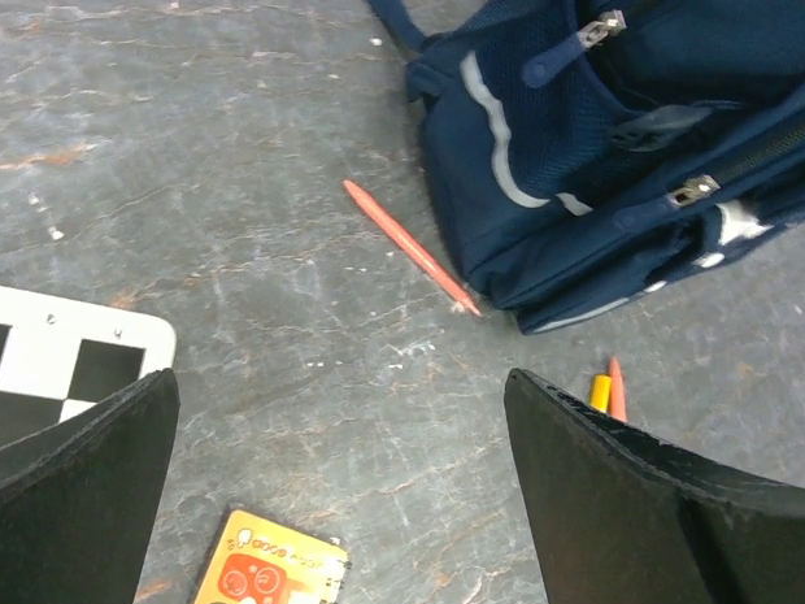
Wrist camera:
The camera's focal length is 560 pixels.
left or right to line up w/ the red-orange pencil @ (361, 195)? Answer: right
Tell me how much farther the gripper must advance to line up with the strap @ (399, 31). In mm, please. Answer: 393 millimetres
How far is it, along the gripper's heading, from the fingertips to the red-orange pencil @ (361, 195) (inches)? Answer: 9.8 inches
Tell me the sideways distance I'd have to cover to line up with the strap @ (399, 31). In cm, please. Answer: 4.6 centimetres right
